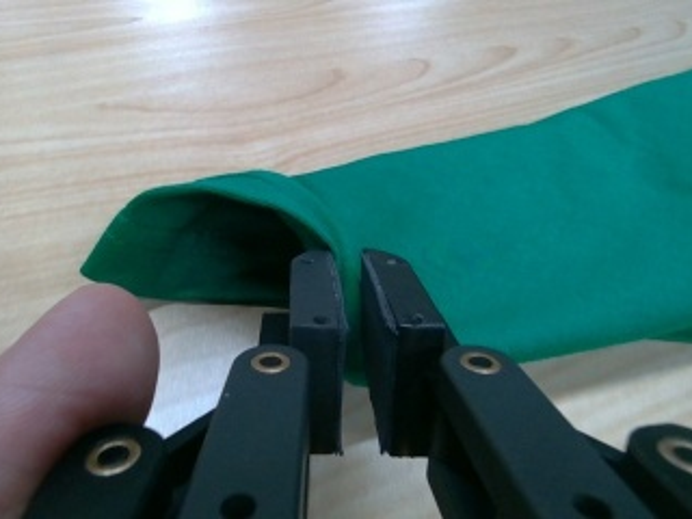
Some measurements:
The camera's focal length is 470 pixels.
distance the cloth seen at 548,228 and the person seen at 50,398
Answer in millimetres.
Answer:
151 millimeters.
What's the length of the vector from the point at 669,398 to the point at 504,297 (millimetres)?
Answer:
54 millimeters.
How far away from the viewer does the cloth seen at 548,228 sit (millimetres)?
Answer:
161 millimeters.
